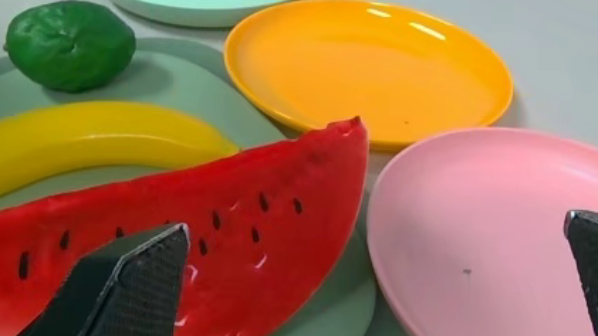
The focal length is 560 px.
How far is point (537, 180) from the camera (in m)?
0.319
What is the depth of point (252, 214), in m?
0.207
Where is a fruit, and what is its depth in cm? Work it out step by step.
Position in the image: (71, 47)
Edges: (70, 0), (70, 91)
Size in pixels = 91 - 0 = 91 px
True size ≈ 5.4 cm
Depth = focal length × true size / size in pixels = 560 × 5.4 / 91 = 33.2 cm
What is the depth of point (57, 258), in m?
0.177
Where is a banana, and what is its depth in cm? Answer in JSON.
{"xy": [30, 146], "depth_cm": 26.8}
